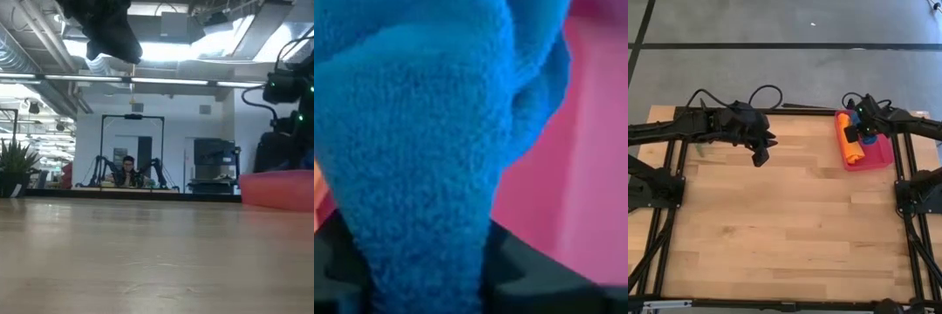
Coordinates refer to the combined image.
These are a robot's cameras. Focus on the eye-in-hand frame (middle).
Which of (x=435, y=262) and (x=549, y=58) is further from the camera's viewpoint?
(x=549, y=58)

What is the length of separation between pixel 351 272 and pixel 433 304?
1.9 centimetres

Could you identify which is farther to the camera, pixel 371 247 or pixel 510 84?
pixel 510 84

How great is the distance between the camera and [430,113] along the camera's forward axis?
7.9 centimetres

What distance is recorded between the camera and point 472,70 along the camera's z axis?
83 millimetres

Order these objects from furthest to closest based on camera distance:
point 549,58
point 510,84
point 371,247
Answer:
1. point 549,58
2. point 510,84
3. point 371,247

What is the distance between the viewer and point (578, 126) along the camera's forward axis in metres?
0.21

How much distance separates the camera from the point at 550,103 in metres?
0.12

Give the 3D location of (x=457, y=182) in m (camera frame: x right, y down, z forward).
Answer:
(-0.003, 0.004, 0.078)

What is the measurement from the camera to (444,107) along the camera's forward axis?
80 mm

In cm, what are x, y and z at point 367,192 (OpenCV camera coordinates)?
(-1.9, 0.7, 7.6)

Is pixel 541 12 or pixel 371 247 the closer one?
pixel 371 247

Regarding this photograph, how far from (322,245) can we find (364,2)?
53 mm

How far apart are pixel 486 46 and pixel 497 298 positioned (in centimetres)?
4.9

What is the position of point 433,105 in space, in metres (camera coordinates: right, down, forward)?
(-0.007, -0.009, 0.079)

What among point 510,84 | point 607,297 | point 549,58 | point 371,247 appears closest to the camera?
point 607,297

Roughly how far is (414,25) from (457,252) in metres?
0.05

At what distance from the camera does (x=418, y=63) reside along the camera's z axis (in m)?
0.08

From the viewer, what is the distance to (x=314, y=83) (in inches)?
3.24

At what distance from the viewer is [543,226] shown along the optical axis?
20.1 cm

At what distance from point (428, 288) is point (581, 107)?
15.3cm

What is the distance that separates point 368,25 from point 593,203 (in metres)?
0.14

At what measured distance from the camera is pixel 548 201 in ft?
0.66
